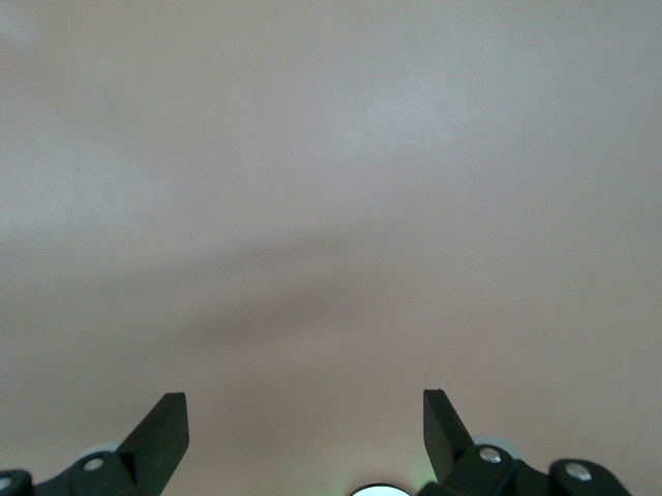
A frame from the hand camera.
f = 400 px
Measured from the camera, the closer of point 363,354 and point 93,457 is point 93,457.
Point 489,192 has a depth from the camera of 59.4 cm.
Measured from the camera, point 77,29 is 57.3 cm away.
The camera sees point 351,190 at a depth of 60.1 cm.
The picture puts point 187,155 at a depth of 60.1 cm.
